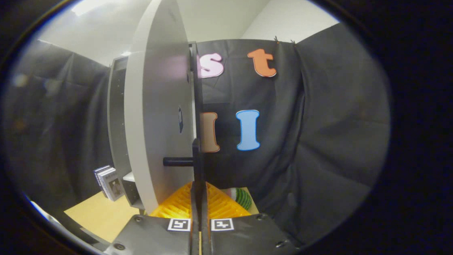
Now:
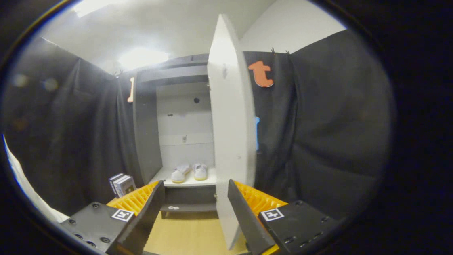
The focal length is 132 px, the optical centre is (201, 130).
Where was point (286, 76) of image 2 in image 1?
[291, 67]
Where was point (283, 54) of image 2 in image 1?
[288, 43]
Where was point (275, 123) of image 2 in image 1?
[277, 119]
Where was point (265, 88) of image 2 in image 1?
[266, 78]
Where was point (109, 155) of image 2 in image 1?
[100, 147]
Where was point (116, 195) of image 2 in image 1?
[101, 187]
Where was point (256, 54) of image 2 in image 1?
[257, 42]
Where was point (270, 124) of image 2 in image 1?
[272, 119]
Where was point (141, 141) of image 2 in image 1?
[115, 134]
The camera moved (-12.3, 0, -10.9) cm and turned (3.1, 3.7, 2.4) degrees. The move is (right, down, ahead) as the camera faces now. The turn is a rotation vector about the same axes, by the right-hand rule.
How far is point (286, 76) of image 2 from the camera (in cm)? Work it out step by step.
Same point in image 1: (291, 67)
Lens distortion: too large to triangulate
Estimated depth ≈ 82.5 cm
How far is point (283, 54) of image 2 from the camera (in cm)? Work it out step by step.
Same point in image 1: (288, 43)
Lens distortion: too large to triangulate
Estimated depth ≈ 80.0 cm
